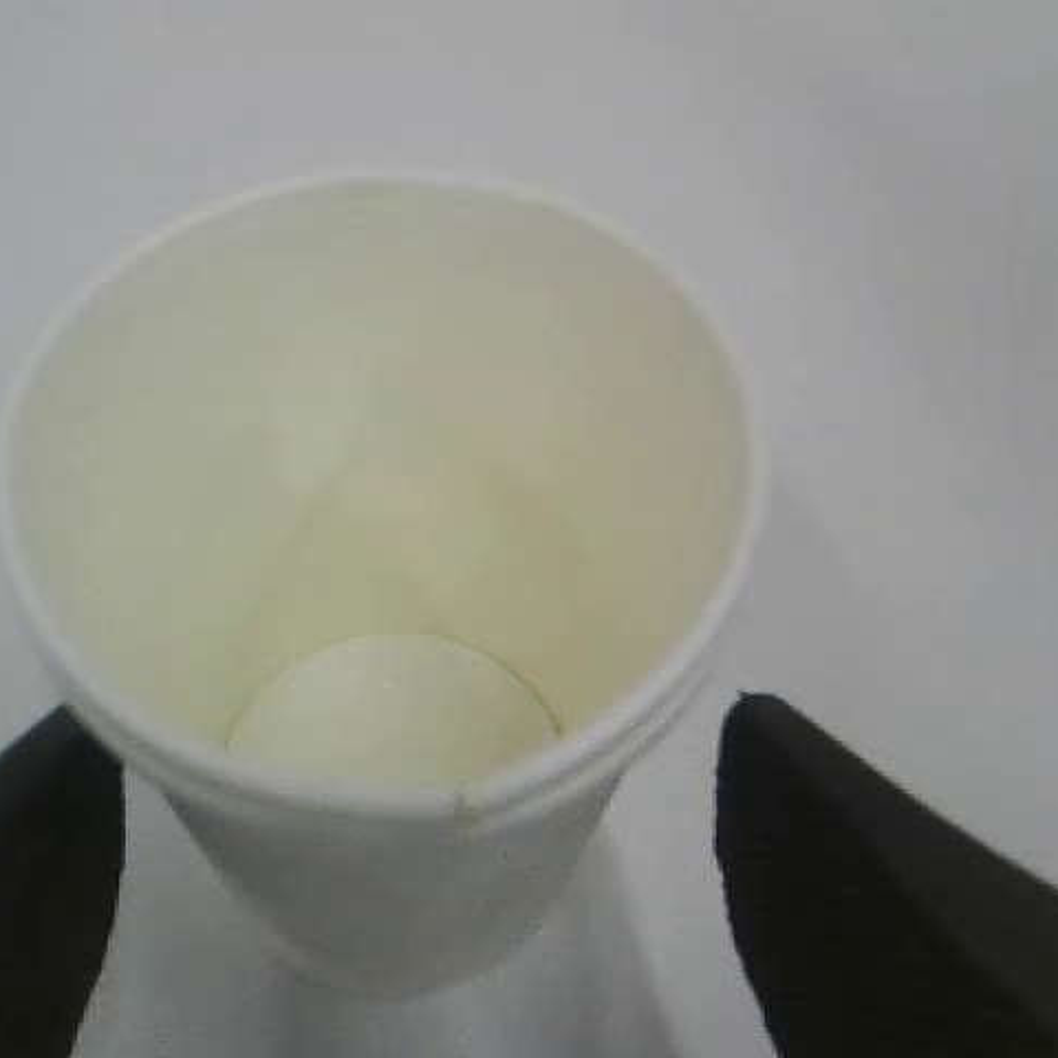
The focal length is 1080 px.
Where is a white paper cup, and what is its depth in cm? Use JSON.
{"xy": [382, 664], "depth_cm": 17.6}
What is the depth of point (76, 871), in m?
0.105
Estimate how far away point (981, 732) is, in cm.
17.2
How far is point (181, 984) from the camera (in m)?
0.149
